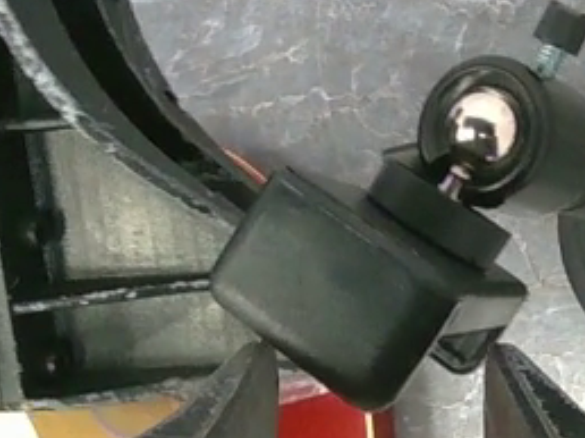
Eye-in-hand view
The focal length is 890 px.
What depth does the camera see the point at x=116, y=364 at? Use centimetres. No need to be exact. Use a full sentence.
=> The point at x=116, y=364 lies at roughly 20 cm from the camera.
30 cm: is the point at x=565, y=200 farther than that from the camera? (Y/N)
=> N
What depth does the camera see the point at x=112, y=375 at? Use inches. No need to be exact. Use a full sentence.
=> Measured from the camera, the point at x=112, y=375 is 8 in away.
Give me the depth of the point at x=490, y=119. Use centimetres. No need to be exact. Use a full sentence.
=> The estimated depth of the point at x=490, y=119 from the camera is 15 cm.
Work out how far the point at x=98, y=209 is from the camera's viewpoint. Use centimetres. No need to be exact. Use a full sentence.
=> Seen from the camera, the point at x=98, y=209 lies at a depth of 20 cm.
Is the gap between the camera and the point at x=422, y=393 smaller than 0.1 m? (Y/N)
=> N
